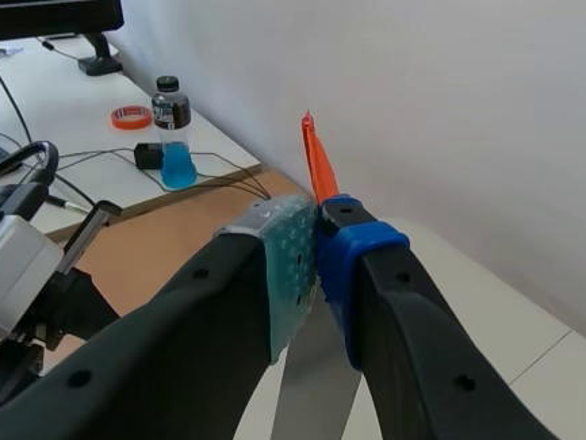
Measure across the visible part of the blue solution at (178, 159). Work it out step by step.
True size ≈ 9.3 cm
Opposite edges: (178, 142), (178, 188)
Apparent size = 188 - 142 = 46 px
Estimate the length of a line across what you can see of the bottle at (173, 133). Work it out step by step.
True size ≈ 23.0 cm
Opposite edges: (168, 76), (178, 189)
Apparent size = sqrt((178 - 168)^2 + (189 - 76)^2) = 113 px
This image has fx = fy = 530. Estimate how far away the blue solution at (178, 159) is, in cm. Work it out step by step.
Distance = focal length * true size / apparent size = 530 * 9.3 / 46 = 107.2 cm
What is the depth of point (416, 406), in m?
0.067
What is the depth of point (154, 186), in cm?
107.4
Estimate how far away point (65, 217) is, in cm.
96.7
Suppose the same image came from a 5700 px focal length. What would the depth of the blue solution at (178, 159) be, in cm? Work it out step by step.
Distance = focal length * true size / apparent size = 5700 * 9.3 / 46 = 1152.4 cm
